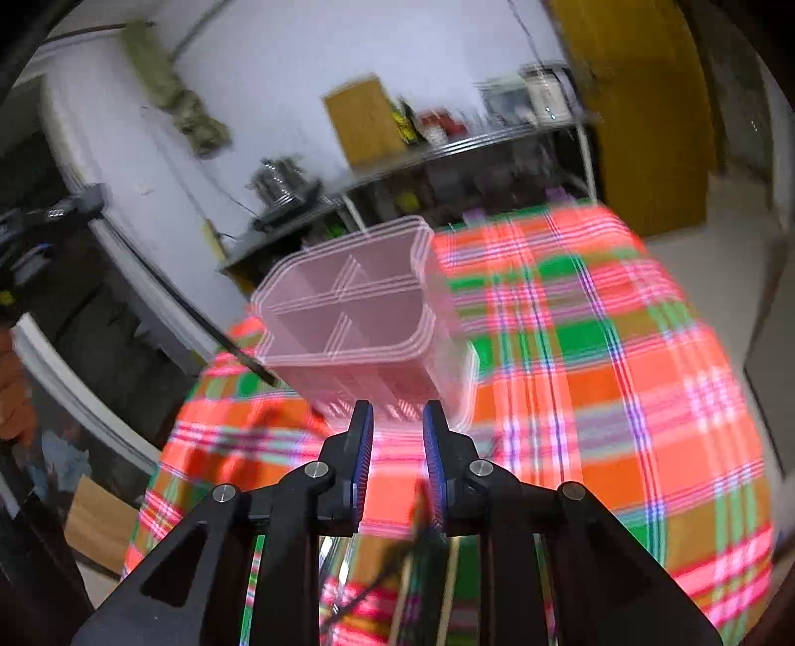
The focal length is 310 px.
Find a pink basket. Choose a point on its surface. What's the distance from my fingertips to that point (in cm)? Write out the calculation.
Where the fingertips would meet: at (397, 417), depth ≈ 12.9 cm
Pink basket: at (360, 317), depth ≈ 22.0 cm
Ahead = object depth - fingertip depth = 22.0 - 12.9 = 9.1 cm
Right of the fingertips ≈ -2.6 cm
Down from the fingertips ≈ -4.8 cm
Distance = √(ahead² + right² + down²) = √(9.1² + (-2.6)² + (-4.8)²) = 10.6 cm
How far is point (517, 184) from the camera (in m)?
1.246
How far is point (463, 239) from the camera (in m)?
0.458
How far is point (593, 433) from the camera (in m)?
0.179
